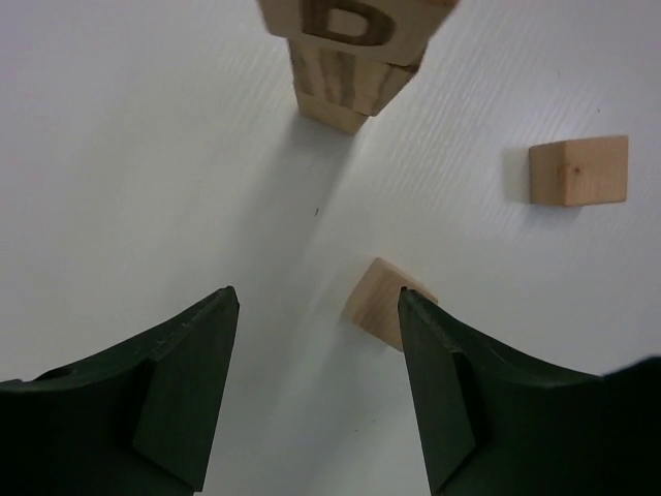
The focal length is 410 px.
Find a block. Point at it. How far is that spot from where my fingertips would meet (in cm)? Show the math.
Where the fingertips would meet: pixel (315, 299), depth ≈ 14.9 cm
Block: pixel (574, 173), depth ≈ 17.7 cm
Ahead = object depth − fingertip depth = 17.7 − 14.9 = 2.8 cm
Right of the fingertips ≈ 11.3 cm
Down from the fingertips ≈ -5.2 cm
Distance = √(ahead² + right² + down²) = √(2.8² + 11.3² + (-5.2)²) = 12.8 cm
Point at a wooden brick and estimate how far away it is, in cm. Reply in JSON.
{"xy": [362, 85], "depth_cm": 10.5}
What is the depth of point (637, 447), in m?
0.04
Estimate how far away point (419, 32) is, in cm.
6.5
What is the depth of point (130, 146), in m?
0.20
